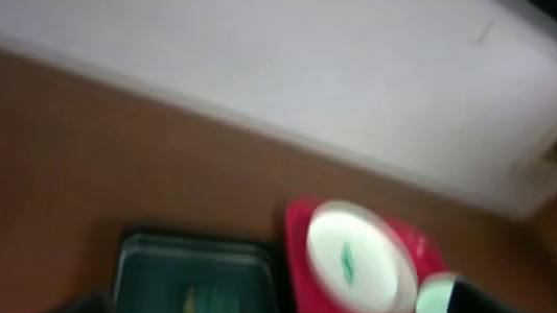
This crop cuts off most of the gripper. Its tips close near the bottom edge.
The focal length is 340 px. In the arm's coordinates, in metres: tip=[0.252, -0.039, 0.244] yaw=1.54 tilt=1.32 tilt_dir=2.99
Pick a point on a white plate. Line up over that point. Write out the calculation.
White plate: at (360, 260)
Where the gripper would land: below the image
Gap right in the image: about 0.253 m
Gap up in the image: about 0.254 m
Image right, in the arm's axes = (cos(yaw), sin(yaw)) = (cos(1.54), sin(1.54)) = (0.031, 1.000)
Image up, in the arm's axes = (-sin(yaw), cos(yaw)) = (-1.000, 0.031)
Move = gap right * image right + gap up * image up = 0.253 * (0.031, 1.000) + 0.254 * (-1.000, 0.031) = (-0.246, 0.261) m
Target = tip + move = (0.252, -0.039) + (-0.246, 0.261) = (0.006, 0.222) m
Distance to move = sqrt((-0.246)^2 + 0.261^2) = 0.359 m
Lined up to begin with (within 0.02 m)? 0.359 >= 0.02, so no
